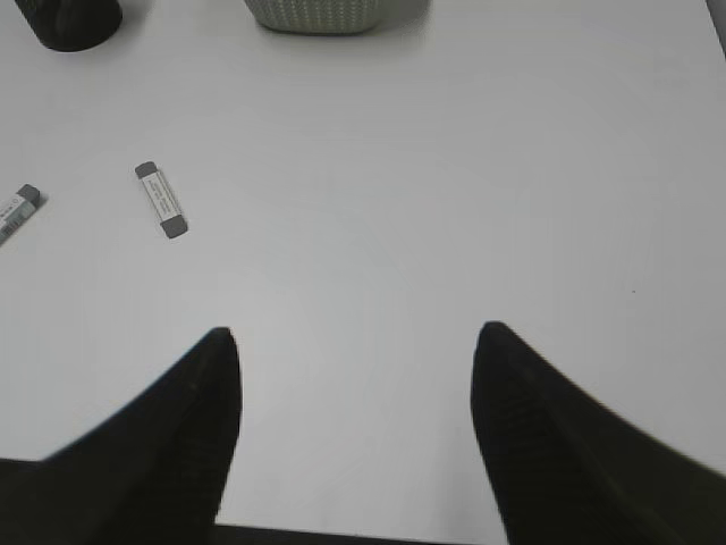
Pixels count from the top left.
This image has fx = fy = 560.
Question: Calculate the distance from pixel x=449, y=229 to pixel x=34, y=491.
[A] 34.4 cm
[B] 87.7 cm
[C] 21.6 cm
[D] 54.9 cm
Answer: A

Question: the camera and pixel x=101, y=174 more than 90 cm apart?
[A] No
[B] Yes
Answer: A

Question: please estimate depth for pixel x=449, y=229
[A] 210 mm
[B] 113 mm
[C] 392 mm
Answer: C

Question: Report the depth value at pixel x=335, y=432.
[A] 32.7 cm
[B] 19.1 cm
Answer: A

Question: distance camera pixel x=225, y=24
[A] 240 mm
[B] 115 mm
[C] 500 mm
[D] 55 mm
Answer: C

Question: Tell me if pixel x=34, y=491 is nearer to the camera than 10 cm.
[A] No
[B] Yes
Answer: B

